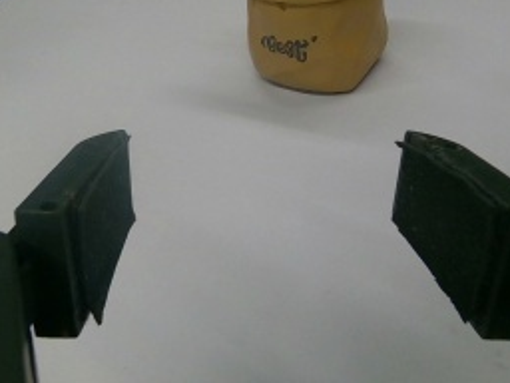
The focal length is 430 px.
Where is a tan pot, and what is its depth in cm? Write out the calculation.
Pixel: (315, 12)
Edge pixels: (248, 10), (384, 6)
Size in pixels = sqrt((384 - 248)^2 + (10 - 6)^2) = 136 px
Physical size: about 7.5 cm
Distance = focal length * physical size / size in pixels = 430 * 7.5 / 136 = 23.7 cm
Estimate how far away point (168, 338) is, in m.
0.167
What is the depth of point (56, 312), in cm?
7.1
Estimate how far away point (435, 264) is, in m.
0.085
